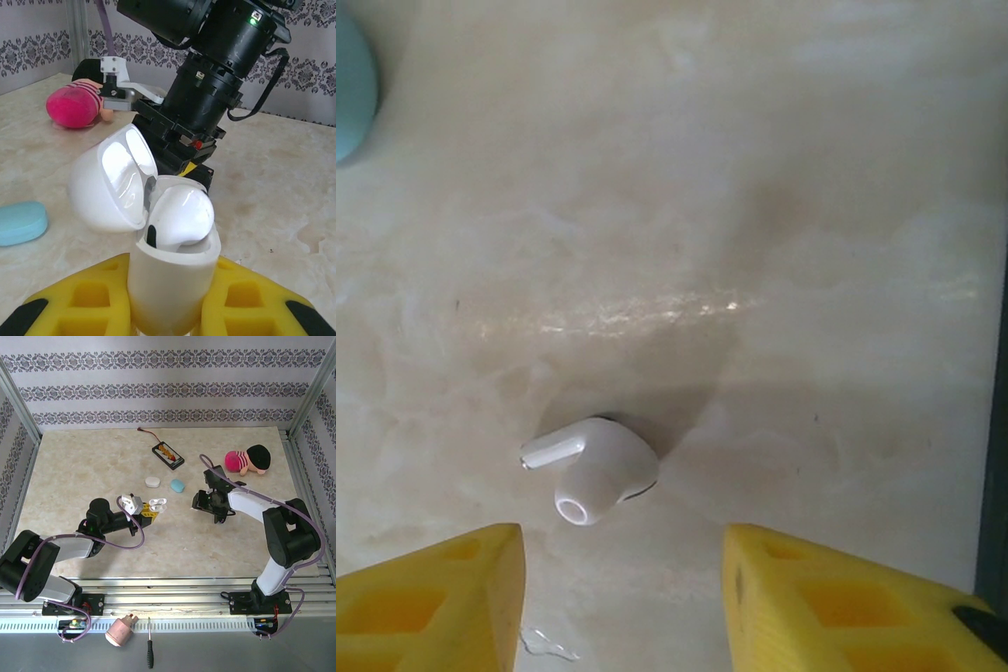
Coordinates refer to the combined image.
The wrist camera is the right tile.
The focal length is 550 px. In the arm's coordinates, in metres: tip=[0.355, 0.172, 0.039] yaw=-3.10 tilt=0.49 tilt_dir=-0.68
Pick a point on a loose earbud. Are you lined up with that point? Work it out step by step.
Loose earbud: pixel (592, 470)
Where the gripper would land: (671, 488)
Error right in the image ≈ -0.012 m
Error up in the image ≈ 0.007 m
Image right, in the arm's axes = (cos(yaw), sin(yaw)) = (cos(-3.10), sin(-3.10)) = (-0.999, -0.042)
Image up, in the arm's axes = (-sin(yaw), cos(yaw)) = (0.042, -0.999)
Move = error right × image right + error up × image up = -0.012 × (-0.999, -0.042) + 0.007 × (0.042, -0.999) = (0.012, -0.006) m
Goal = tip + move = (0.355, 0.172) + (0.012, -0.006) = (0.367, 0.166) m
Distance to move = √(0.012² + (-0.006)²) = 0.013 m
Lined up (within 0.02 m)? 0.013 < 0.02, so yes
